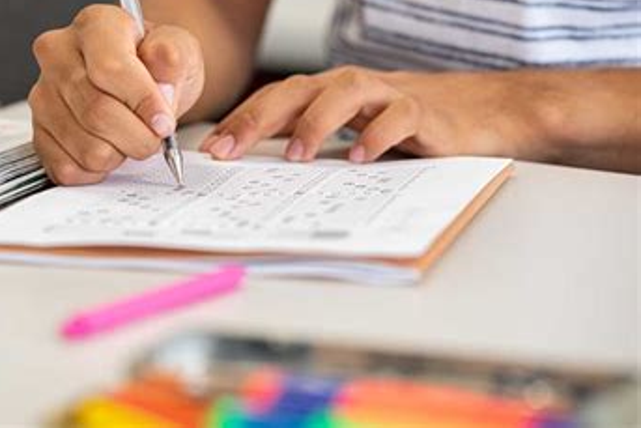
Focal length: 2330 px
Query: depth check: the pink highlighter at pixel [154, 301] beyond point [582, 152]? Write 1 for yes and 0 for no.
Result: 0
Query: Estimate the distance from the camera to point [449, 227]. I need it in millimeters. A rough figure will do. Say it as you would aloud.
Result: Nine hundred sixty-nine millimetres.
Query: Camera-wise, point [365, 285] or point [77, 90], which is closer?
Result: Point [365, 285].
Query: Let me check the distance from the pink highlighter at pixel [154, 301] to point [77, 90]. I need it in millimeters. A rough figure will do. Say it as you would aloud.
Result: Two hundred ten millimetres.
